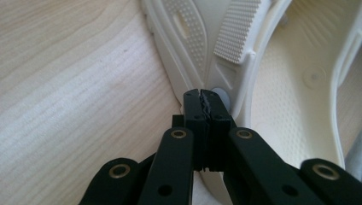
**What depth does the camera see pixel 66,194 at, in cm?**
11.8 centimetres

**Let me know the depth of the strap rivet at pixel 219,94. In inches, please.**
4.0 inches

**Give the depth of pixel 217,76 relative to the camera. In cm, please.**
10.2 centimetres

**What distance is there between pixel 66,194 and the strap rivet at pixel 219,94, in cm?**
11.5 centimetres

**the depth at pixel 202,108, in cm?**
9.5 centimetres

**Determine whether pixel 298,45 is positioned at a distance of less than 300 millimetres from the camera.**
yes

